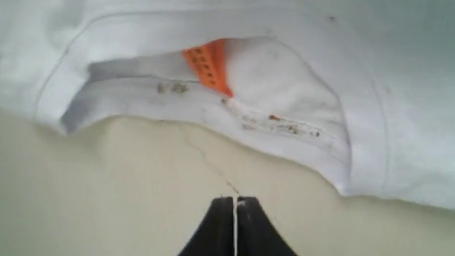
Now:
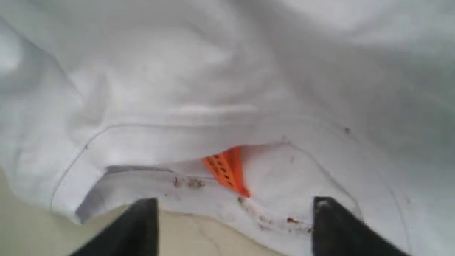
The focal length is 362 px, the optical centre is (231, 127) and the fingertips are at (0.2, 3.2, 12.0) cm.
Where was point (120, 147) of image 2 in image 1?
[101, 42]
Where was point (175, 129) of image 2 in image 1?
[157, 14]
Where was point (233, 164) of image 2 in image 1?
[216, 61]
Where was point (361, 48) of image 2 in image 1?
out of view
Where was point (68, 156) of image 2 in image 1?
[50, 61]
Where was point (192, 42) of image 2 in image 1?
out of view
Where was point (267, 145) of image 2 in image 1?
[251, 40]
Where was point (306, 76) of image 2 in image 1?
out of view
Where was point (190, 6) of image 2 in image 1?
out of view
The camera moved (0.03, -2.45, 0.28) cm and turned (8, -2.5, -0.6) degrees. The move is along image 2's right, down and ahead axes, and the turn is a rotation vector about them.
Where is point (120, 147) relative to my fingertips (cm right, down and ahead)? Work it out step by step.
Match in image 1: (101, 42)
Lens distortion: small
With the camera's turn undone = (101, 42) rotated by (-8, 2.5, 0.6) degrees = (122, 94)
Parallax in y = 94 - 147 = -53 px
Pixels from centre = 94 - 127 = -33 px
Depth = (focal length · move down - pixels from centre · move ahead) / parallax = (362 · (-2.45) - (-33) · 0.28) / (-53) = (-886.9 - (-9.24)) / (-53) = -877.66 / (-53) = 16.6 cm
Right of the camera = (x - centre x) · depth / focal length = (120 - 231) · 16.6 / 362 = -5.1 cm
Down from the camera = (y - centre y) · depth / focal length = (147 - 127) · 16.6 / 362 = 0.9 cm
From the fingertips = (right, down, depth) - fingertips = (-5.1, 0.9, 16.6) - (0.2, 3.2, 12.0) = (-5.3, -2.3, 4.6) cm
Would the fingertips close on that exact spot? no
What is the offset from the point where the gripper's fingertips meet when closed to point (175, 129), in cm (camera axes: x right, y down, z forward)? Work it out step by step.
Match in image 1: (157, 14)
Lens distortion: small
With the camera's turn undone = (157, 14) rotated by (-8, 2.5, 0.6) degrees = (176, 67)
Parallax in y = 67 - 129 = -62 px
Pixels from centre = 67 - 127 = -60 px
Depth = (focal length · move down - pixels from centre · move ahead) / parallax = (362 · (-2.45) - (-60) · 0.28) / (-62) = (-886.9 - (-16.8)) / (-62) = -870.1 / (-62) = 14.0 cm
Right of the camera = (x - centre x) · depth / focal length = (175 - 231) · 14.0 / 362 = -2.2 cm
Down from the camera = (y - centre y) · depth / focal length = (129 - 127) · 14.0 / 362 = 0.1 cm
From the fingertips = (right, down, depth) - fingertips = (-2.2, 0.1, 14.0) - (0.2, 3.2, 12.0) = (-2.4, -3.1, 2.0) cm
Would the fingertips close on that exact spot? no
